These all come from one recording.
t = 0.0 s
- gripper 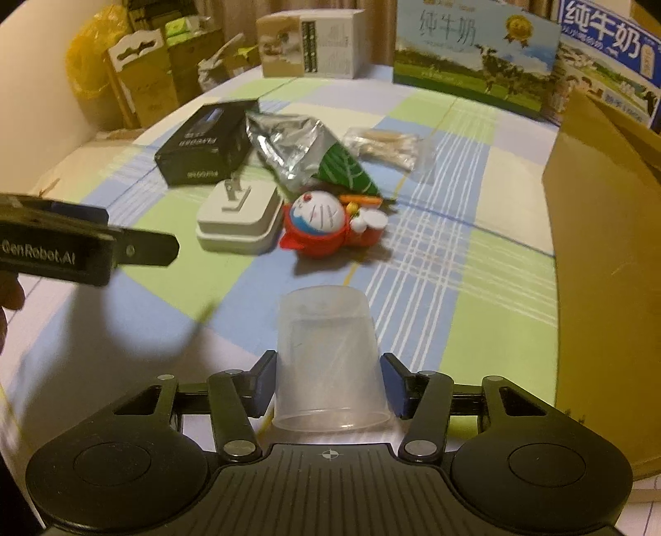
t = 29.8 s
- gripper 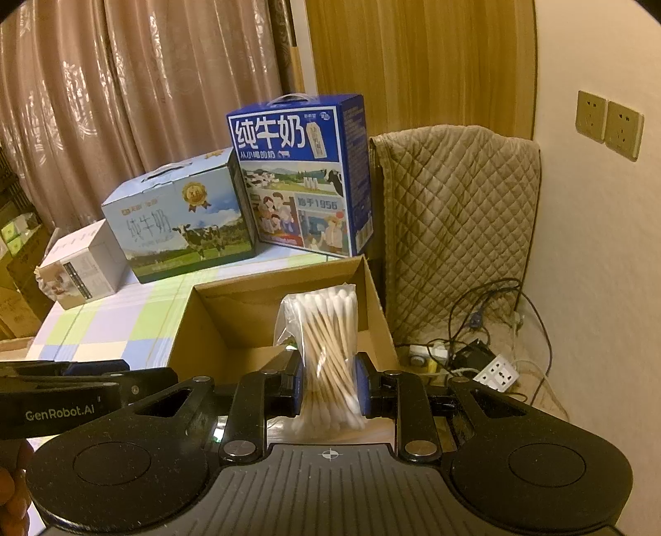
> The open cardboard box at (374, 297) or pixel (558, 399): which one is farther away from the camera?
Pixel (558, 399).
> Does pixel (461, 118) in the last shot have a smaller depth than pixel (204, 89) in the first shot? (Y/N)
Y.
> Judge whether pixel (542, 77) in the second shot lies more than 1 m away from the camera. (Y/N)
N.
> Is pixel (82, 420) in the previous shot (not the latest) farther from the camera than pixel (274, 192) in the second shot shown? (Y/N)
N.
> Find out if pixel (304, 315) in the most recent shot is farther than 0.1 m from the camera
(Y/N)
Y.
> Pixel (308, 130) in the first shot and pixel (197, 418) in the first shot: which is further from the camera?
Pixel (308, 130) in the first shot.
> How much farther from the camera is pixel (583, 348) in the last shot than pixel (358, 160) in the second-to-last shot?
0.212 m.
